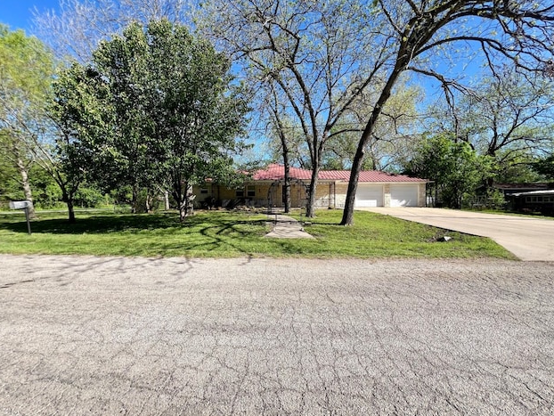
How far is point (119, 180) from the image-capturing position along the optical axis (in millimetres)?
10991

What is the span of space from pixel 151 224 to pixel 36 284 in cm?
844

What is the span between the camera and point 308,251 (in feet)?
22.6

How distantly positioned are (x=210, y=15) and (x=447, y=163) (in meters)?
24.2

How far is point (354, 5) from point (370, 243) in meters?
8.01

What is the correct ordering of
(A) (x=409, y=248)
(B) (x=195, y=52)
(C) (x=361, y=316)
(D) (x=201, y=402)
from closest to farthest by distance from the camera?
(D) (x=201, y=402) < (C) (x=361, y=316) < (A) (x=409, y=248) < (B) (x=195, y=52)

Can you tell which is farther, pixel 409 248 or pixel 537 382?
pixel 409 248

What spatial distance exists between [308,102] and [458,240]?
833 centimetres

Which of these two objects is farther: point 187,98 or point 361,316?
point 187,98

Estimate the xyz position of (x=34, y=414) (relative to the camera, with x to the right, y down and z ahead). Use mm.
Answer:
(-1549, 1318, 1765)

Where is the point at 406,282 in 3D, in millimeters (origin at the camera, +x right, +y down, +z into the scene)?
(2098, 1212, 4513)

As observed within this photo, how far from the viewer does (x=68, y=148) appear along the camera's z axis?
1007 centimetres

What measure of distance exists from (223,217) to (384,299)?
478 inches

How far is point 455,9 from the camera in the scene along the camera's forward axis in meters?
8.10

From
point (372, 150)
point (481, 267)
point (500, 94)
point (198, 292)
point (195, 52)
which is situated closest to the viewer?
point (198, 292)

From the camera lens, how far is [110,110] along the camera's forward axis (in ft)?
32.4

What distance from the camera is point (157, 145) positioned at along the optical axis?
10.4 m

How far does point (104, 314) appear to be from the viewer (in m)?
3.26

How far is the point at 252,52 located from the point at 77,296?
33.9ft

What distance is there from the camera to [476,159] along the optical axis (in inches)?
972

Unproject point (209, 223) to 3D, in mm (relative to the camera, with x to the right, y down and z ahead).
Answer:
(-3073, 690, 12631)

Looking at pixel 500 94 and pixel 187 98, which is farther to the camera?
pixel 187 98

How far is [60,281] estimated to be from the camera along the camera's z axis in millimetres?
4536
